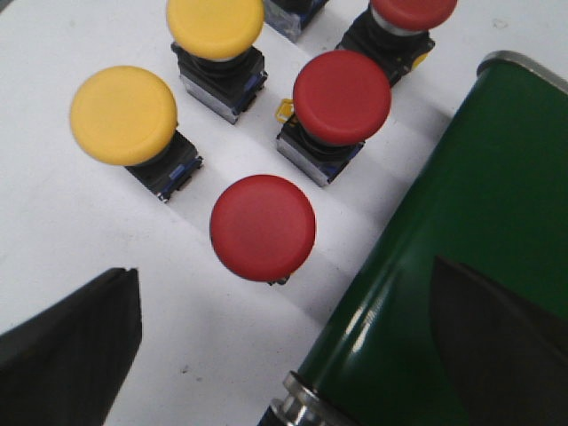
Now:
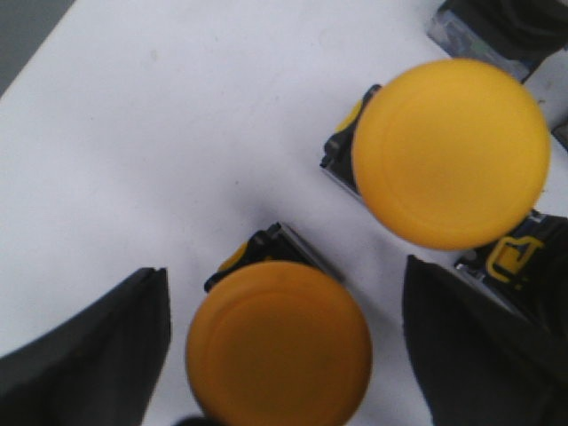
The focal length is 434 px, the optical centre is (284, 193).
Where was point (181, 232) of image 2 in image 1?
hidden
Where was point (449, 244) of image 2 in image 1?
[214, 52]
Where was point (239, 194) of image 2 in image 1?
hidden
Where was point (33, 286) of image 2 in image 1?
out of view
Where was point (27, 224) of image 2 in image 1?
out of view
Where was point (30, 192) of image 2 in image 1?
out of view
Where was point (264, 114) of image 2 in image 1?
[146, 57]
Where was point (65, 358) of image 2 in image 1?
on the gripper
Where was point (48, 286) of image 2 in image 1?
out of view
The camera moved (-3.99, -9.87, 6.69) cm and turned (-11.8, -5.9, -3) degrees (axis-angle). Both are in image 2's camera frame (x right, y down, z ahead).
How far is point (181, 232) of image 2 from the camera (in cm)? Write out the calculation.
In image 1: hidden, so can't triangulate
Estimated depth ≈ 16.5 cm
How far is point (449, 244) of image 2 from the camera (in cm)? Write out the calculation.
In image 1: (214, 52)
Lens distortion: small
Corrected for the turn = (214, 52) rotated by (11.8, 5.9, 3) degrees = (265, -56)
Shift in y = -56 - 244 = -300 px
Pixels from centre = -56 - 193 = -249 px
Depth = (focal length · move down - pixels from centre · move ahead) / shift = (434 · (-9.87) - (-249) · 6.69) / (-300) = (-4283.58 - (-1665.81)) / (-300) = -2617.77 / (-300) = 8.7 cm
